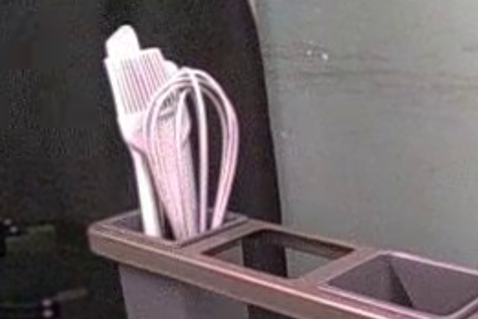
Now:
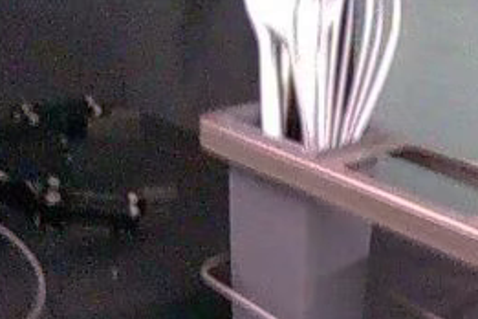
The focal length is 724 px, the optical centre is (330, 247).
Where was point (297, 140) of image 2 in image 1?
[169, 235]
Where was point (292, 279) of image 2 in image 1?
out of view
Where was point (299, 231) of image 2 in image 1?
[178, 312]
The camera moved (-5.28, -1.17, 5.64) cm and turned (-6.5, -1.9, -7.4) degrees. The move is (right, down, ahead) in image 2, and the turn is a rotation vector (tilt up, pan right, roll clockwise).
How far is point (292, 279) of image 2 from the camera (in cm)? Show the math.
Match in image 1: out of view, so can't triangulate
Estimated depth ~ 33.0 cm
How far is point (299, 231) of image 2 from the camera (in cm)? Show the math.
Match in image 1: (178, 312)
Lens distortion: small
Without the rotation = (178, 312) rotated by (6.5, 1.9, 7.4) degrees = (201, 211)
Parallax in x = 201 - 299 = -98 px
Pixels from centre = 201 - 330 = -129 px
Depth = (focal length * move right - pixels from centre * move ahead) / parallax = (724 * (-5.28) - (-129) * 5.64) / (-98) = (-3822.72 - (-727.56)) / (-98) = -3095.16 / (-98) = 31.6 cm
